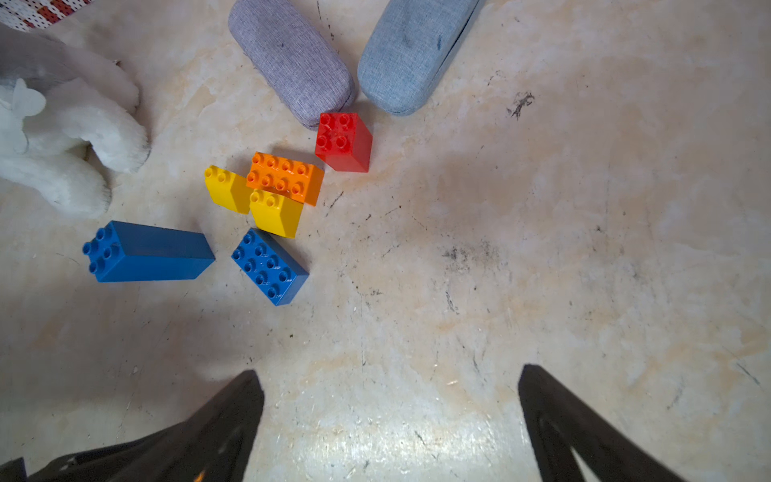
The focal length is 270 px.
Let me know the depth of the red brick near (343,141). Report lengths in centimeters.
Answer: 20.8 centimeters
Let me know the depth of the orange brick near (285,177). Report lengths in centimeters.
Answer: 24.2 centimeters
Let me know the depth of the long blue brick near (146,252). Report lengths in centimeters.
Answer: 21.5 centimeters
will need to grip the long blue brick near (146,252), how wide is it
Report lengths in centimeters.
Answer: 4.3 centimeters
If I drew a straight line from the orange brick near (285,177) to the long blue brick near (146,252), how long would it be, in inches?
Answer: 4.8 inches
